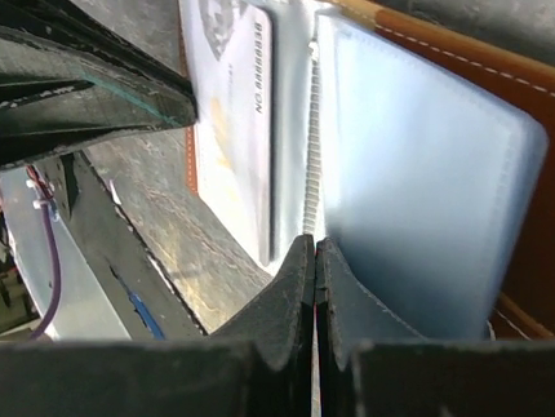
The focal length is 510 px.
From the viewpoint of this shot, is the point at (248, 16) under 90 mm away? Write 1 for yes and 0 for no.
0

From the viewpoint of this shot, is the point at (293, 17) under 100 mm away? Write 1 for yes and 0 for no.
0

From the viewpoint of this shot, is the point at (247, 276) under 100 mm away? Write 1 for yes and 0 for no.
0

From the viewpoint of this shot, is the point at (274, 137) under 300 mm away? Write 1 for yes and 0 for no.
1

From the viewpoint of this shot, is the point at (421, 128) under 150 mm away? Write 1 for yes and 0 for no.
1

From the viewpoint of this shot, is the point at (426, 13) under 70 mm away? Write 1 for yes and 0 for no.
0

